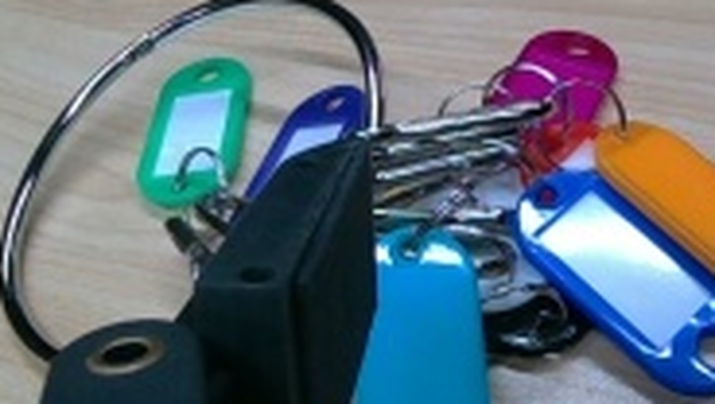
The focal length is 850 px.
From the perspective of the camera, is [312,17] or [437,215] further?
[312,17]

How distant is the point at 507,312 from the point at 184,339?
0.268 ft

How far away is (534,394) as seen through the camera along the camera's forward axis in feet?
0.455

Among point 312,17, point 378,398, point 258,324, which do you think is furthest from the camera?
point 312,17

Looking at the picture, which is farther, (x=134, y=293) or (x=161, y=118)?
(x=161, y=118)

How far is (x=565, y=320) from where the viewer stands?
14.1 centimetres

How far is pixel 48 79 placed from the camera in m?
0.231

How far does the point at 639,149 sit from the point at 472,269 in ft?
0.137

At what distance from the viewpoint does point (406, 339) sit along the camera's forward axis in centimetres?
13.3

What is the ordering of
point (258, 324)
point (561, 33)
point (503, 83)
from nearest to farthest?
1. point (258, 324)
2. point (503, 83)
3. point (561, 33)

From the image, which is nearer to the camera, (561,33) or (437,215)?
(437,215)

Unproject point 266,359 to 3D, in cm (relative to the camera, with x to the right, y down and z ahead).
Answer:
(-0.7, 1.3, 7.3)

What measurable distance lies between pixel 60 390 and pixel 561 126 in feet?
0.358

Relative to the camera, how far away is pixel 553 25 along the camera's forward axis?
0.199 meters

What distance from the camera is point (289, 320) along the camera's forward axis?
0.238ft

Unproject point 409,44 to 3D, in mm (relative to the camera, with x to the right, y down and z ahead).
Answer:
(13, -38, 206)

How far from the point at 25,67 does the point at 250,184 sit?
0.089 metres

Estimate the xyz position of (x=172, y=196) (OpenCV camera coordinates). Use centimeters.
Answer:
(-3.7, -0.1, 18.5)

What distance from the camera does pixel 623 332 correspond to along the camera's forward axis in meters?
0.134

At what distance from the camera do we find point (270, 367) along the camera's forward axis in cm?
7.3

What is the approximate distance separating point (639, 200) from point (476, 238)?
30 millimetres

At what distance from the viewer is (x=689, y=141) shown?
0.165 m

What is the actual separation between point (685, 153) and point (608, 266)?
0.094ft
